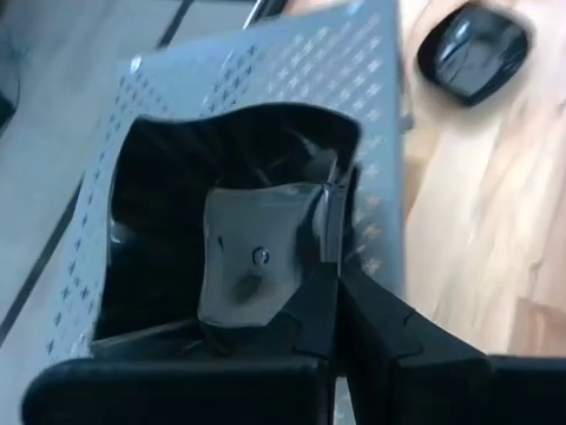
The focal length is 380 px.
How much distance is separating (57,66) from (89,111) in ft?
1.855

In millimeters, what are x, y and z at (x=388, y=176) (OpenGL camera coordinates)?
(52, 18, -185)

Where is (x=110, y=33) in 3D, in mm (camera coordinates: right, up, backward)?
(-1025, 1064, -2322)

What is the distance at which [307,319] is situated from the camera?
0.071 m

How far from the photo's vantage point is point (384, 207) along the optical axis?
0.591 feet

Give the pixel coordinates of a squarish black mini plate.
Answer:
[177, 202]

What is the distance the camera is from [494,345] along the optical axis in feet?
0.838

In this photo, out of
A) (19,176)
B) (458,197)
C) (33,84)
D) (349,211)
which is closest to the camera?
(349,211)

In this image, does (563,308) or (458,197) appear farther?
(458,197)

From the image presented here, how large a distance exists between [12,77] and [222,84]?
3.026 m

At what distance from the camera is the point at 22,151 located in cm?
226.9

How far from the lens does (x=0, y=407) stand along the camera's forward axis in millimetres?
1654

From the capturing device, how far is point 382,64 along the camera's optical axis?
21.0 centimetres

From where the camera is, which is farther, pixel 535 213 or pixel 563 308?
pixel 535 213

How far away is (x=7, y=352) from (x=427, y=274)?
2083mm

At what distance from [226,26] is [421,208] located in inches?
74.46

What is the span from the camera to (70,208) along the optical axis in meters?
1.937

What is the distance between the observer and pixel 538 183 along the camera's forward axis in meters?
0.279
